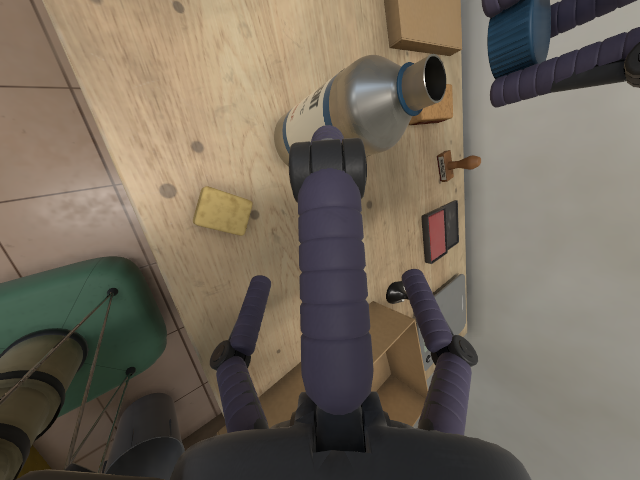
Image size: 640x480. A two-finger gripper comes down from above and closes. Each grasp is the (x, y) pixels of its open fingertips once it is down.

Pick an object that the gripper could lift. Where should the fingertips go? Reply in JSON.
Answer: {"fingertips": [[214, 240], [229, 184]]}

